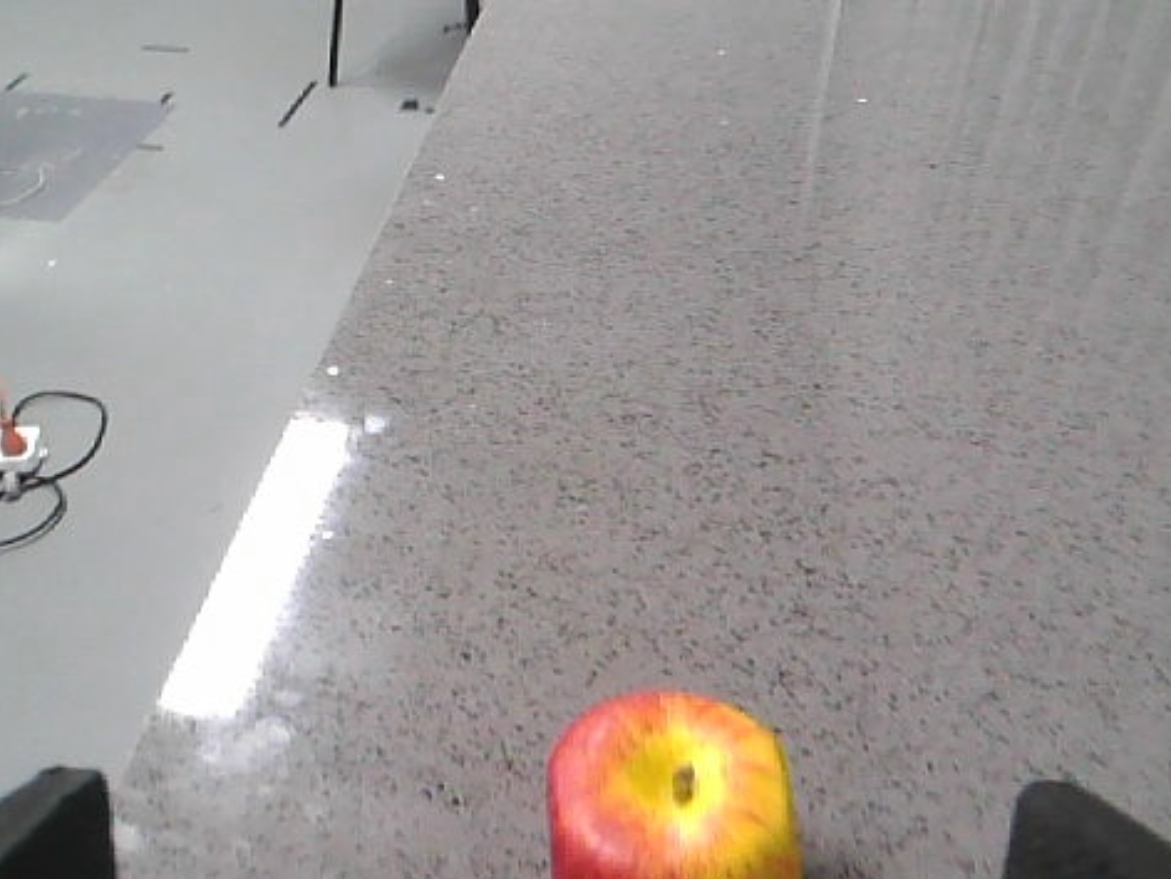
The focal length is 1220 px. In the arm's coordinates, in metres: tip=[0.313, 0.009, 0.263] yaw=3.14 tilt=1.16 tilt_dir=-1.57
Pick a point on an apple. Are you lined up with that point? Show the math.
Apple: at (668, 795)
Going straight down, the gripper lands: below the picture
Offset right in the picture ≈ 0.026 m
Offset up in the picture ≈ 0.105 m
Picture right, in the arm's axes = (cos(yaw), sin(yaw)) = (cos(3.14), sin(3.14)) = (-1.000, 0.002)
Picture up, in the arm's axes = (-sin(yaw), cos(yaw)) = (-0.002, -1.000)
Move = offset right × picture right + offset up × picture up = 0.026 × (-1.000, 0.002) + 0.105 × (-0.002, -1.000) = (-0.026, -0.105) m
Goal = tip + move = (0.313, 0.009) + (-0.026, -0.105) = (0.287, -0.096) m
Length of the move = √((-0.026)² + (-0.105)²) = 0.108 m
Lined up (within 0.02 m)? 0.108 ≥ 0.02, so no
